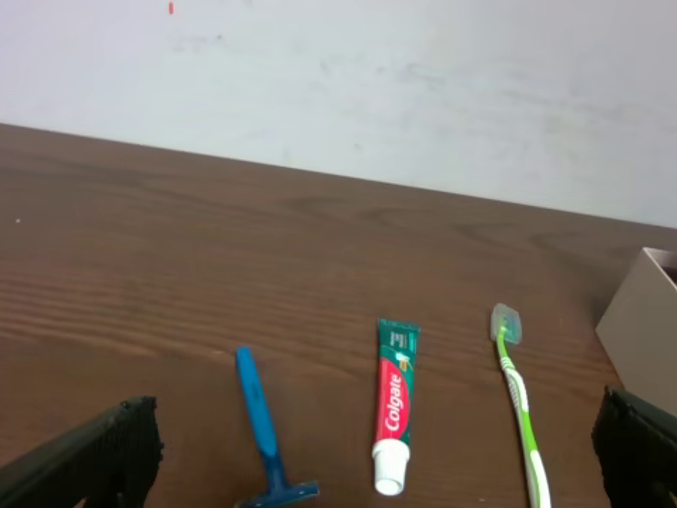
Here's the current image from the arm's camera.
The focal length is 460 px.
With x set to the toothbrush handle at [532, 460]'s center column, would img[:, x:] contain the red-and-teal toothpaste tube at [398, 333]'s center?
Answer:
no
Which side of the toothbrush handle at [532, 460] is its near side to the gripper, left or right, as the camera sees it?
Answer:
left
